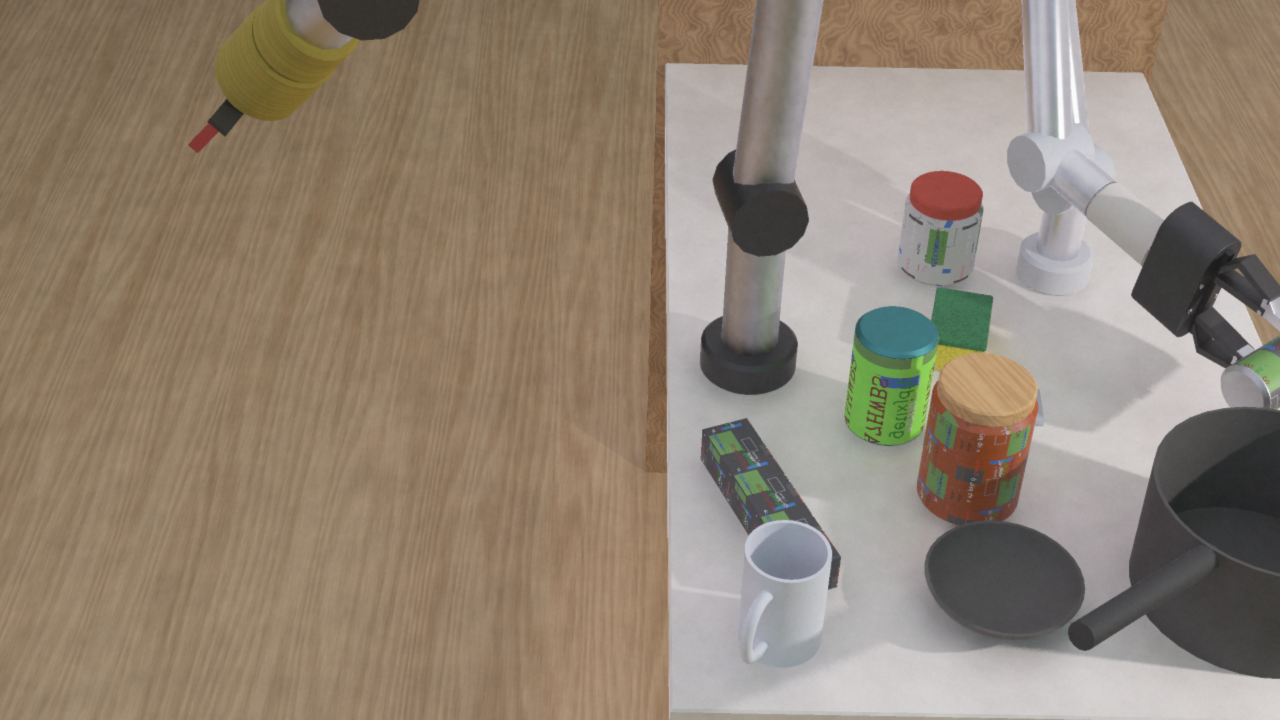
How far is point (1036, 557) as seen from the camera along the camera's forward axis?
4.695ft

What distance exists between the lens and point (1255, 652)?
133.6 cm

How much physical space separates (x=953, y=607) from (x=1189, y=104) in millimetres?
2267

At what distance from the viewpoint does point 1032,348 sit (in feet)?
5.486

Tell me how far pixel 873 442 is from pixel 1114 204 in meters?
0.320

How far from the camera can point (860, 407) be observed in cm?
154.0

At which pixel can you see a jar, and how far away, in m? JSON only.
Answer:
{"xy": [941, 228], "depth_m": 1.697}

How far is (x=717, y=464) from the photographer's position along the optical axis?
1498 millimetres

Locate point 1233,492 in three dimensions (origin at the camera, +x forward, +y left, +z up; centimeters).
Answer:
(148.6, -51.6, -11.5)

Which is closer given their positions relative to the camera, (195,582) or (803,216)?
(803,216)

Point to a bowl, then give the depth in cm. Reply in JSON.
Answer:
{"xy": [1004, 580], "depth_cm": 142.4}

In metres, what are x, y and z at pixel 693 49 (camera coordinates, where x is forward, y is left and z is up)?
(2.082, -0.065, 0.378)

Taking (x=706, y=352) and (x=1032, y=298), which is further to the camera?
(x=1032, y=298)

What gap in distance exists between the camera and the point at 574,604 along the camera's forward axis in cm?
232.0

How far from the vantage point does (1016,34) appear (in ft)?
6.777

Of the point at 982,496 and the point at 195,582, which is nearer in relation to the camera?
the point at 982,496

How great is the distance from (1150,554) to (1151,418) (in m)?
0.249

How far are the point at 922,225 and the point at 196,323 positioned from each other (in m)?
1.474

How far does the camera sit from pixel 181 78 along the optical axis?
133.39 inches
